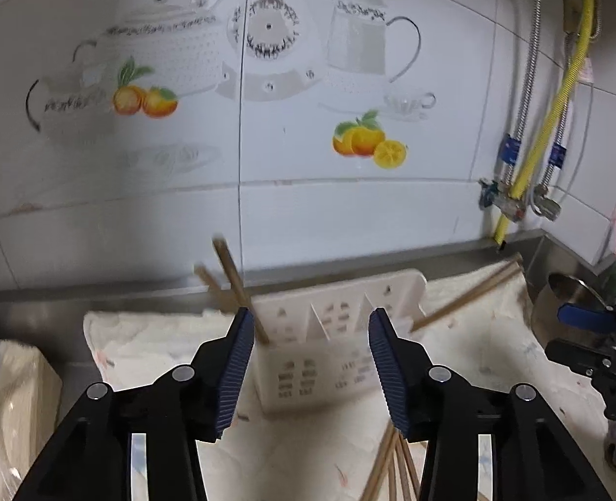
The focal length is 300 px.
Find the depth of point (515, 75). -> approximately 322 mm
Work out how far point (329, 483) is from the camera's viewpoint. -> approximately 245 mm
How much further from the lens than point (92, 70) is point (358, 41)? -> approximately 64 mm
Range to point (77, 79)? -> approximately 186 mm
